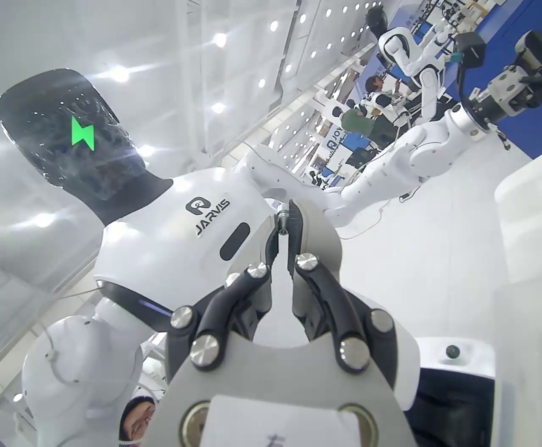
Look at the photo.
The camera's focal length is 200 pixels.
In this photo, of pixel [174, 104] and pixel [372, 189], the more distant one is pixel [174, 104].
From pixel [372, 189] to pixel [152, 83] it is 4.265 m.
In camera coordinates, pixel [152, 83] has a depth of 3.300 m.
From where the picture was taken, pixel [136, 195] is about 0.349 m away.
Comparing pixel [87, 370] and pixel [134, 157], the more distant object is pixel [134, 157].
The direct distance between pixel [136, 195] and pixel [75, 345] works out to 0.233 m.
